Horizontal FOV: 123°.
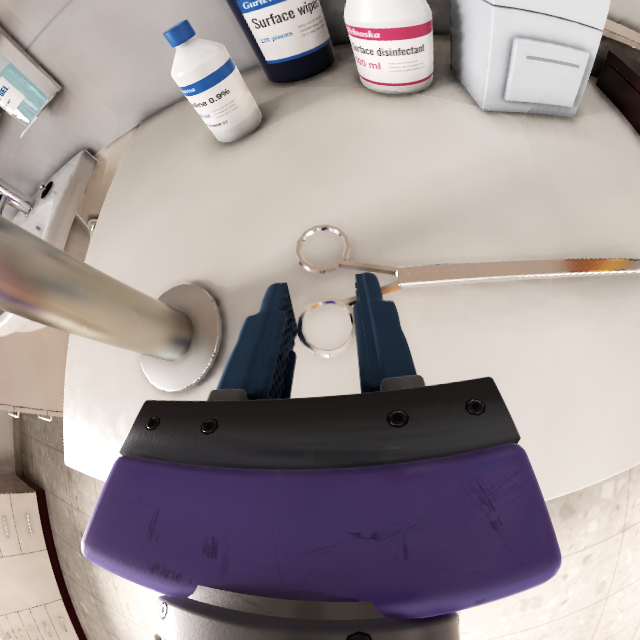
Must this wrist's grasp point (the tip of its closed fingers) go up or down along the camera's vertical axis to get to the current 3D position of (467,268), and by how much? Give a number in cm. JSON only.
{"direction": "up", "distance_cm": 2.0}

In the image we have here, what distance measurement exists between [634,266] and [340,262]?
0.232 m

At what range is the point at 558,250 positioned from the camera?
18.1cm

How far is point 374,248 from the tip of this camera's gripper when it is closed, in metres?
0.092

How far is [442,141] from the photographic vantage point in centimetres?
23.6

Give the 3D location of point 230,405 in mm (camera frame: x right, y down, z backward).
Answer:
(-22, 21, -69)

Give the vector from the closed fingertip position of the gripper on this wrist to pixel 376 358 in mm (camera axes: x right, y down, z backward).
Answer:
(15, 22, 62)

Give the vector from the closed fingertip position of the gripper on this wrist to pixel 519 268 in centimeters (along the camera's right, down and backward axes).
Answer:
(11.6, -2.1, 0.6)

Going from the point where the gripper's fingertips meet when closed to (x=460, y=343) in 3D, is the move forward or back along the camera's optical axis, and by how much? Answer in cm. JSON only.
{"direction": "forward", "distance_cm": 3.4}

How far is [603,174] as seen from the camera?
7.13 inches

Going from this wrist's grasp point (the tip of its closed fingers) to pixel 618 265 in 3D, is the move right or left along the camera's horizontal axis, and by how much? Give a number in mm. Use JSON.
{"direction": "right", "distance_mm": 216}

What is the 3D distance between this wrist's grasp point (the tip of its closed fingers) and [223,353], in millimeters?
118

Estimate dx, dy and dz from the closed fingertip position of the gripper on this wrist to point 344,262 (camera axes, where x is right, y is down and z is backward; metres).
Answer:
(0.011, -0.023, -0.011)

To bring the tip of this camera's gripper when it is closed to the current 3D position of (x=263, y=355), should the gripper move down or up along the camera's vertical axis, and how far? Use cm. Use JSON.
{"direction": "down", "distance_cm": 2.2}

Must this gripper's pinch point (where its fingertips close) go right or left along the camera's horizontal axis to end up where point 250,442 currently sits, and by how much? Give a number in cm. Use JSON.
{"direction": "left", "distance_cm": 1.7}

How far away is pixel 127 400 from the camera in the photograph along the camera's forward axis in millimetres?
247

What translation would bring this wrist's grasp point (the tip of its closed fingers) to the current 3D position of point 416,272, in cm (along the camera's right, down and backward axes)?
(5.1, -1.7, -0.3)

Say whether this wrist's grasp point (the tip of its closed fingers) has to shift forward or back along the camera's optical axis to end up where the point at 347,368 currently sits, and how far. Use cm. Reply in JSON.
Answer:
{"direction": "forward", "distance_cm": 5.0}
